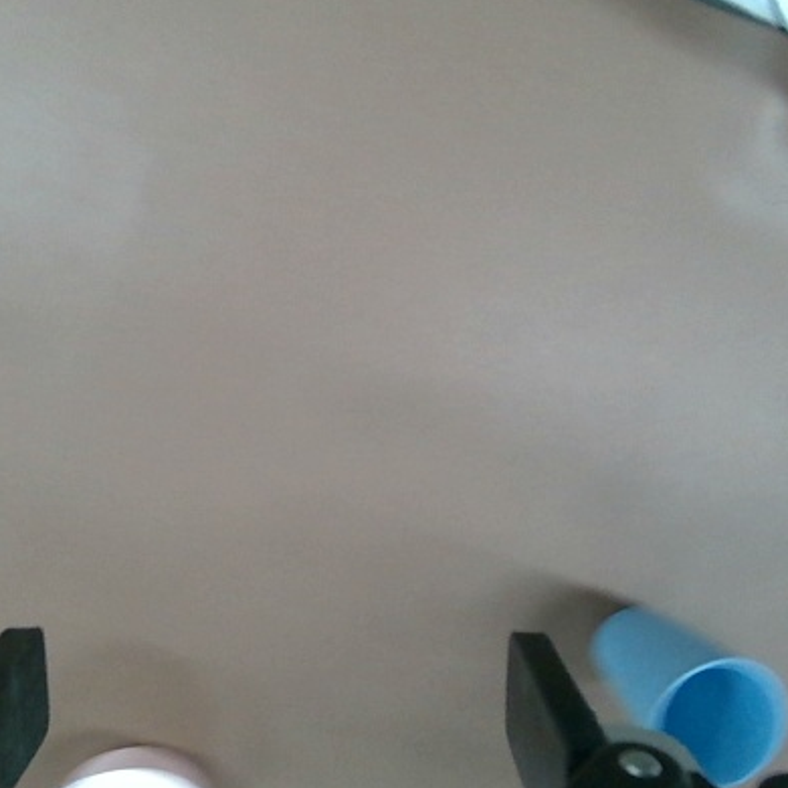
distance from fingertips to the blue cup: 424mm
